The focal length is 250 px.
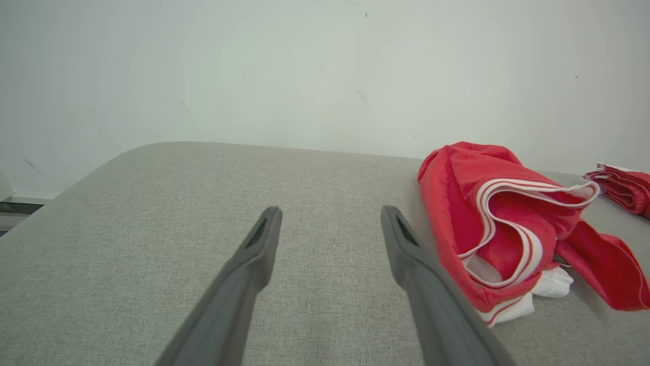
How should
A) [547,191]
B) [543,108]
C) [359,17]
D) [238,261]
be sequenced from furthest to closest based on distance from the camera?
[543,108] > [359,17] > [547,191] > [238,261]

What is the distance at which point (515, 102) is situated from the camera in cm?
63.0

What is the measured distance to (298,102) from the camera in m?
0.61

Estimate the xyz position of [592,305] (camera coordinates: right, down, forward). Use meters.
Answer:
(0.254, 0.122, 0.218)

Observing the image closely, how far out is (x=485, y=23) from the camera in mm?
541

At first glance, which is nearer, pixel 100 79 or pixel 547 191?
pixel 547 191

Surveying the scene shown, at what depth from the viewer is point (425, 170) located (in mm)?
316

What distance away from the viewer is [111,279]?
0.20 m

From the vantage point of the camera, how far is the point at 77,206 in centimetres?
28.2

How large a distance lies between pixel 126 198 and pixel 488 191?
382mm

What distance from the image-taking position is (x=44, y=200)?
0.71 m

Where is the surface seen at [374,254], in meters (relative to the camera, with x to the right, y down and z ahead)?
(0.049, 0.076, 0.242)

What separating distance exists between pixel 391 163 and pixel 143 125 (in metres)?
0.61

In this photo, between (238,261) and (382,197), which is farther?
(382,197)

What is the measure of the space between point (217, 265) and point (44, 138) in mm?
789

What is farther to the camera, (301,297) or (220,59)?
(220,59)

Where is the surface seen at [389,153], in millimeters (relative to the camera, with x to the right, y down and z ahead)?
(181, -62, 686)

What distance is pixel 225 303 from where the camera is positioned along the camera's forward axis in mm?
62

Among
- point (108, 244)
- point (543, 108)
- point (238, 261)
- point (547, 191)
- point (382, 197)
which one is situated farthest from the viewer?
point (543, 108)

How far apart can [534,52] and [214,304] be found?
80.7cm

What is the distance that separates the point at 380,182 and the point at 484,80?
46.0cm

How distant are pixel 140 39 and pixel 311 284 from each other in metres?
0.64

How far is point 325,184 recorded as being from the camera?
1.128 feet
